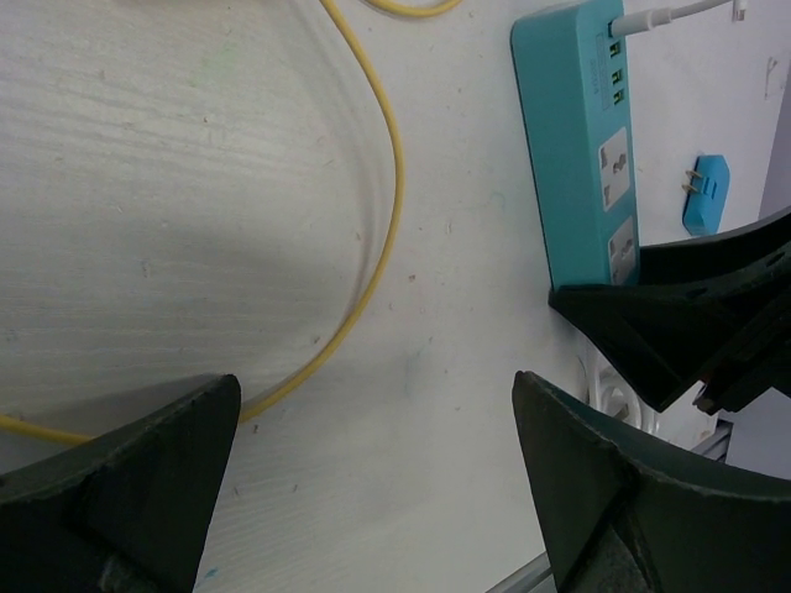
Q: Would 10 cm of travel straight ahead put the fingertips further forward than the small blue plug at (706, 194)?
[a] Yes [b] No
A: [b]
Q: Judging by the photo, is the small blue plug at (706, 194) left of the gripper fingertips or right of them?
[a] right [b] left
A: [a]
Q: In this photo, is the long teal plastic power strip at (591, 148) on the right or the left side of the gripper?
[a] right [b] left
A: [a]
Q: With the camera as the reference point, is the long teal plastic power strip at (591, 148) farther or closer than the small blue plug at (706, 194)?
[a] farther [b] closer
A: [b]
